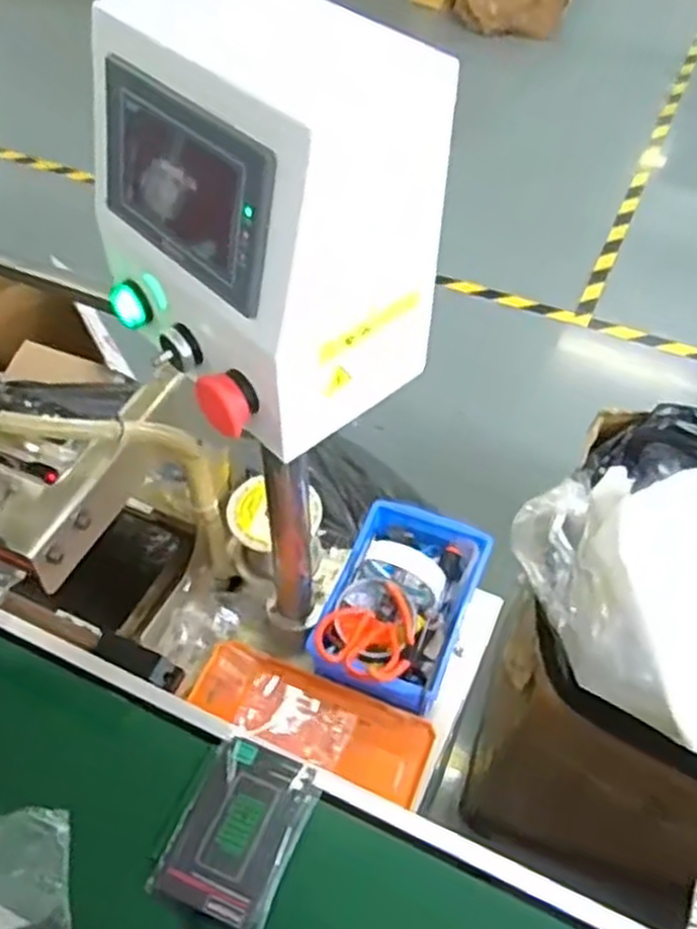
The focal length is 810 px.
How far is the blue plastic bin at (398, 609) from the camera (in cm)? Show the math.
Edges: (434, 512), (361, 693)
Actual size ≈ 20.5 cm
Apparent size = √((434 - 361)² + (693 - 512)²) = 195 px
Depth = focal length · actual size / apparent size = 810 · 20.5 / 195 = 85.2 cm
